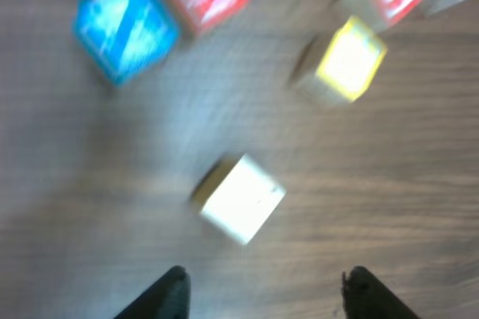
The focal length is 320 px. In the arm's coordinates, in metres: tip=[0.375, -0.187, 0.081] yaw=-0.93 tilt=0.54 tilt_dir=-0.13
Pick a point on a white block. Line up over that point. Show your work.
White block: at (238, 195)
Where the gripper would land: (201, 218)
Offset right in the picture ≈ 0.013 m
Offset up in the picture ≈ 0.017 m
Picture right, in the arm's axes = (cos(yaw), sin(yaw)) = (cos(-0.93), sin(-0.93)) = (0.598, -0.802)
Picture up, in the arm's axes = (-sin(yaw), cos(yaw)) = (0.802, 0.598)
Move = offset right · picture right + offset up · picture up = 0.013 · (0.598, -0.802) + 0.017 · (0.802, 0.598) = (0.021, 0.000) m
Target = tip + move = (0.375, -0.187) + (0.021, 0.000) = (0.396, -0.187) m
Length of the move = √(0.021² + 0.000²) = 0.021 m
Lined up to begin with (within 0.02 m)? 0.021 ≥ 0.02, so no
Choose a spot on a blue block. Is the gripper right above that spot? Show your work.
Blue block: at (125, 29)
Where the gripper would land: (201, 218)
Offset right in the picture ≈ -0.036 m
Offset up in the picture ≈ 0.088 m
Picture right, in the arm's axes = (cos(yaw), sin(yaw)) = (cos(-0.93), sin(-0.93)) = (0.598, -0.802)
Picture up, in the arm's axes = (-sin(yaw), cos(yaw)) = (0.802, 0.598)
Move = offset right · picture right + offset up · picture up = -0.036 · (0.598, -0.802) + 0.088 · (0.802, 0.598) = (0.049, 0.081) m
Target = tip + move = (0.375, -0.187) + (0.049, 0.081) = (0.424, -0.106) m
Length of the move = √(0.049² + 0.081²) = 0.095 m
Lined up (within 0.02 m)? 0.095 ≥ 0.02, so no
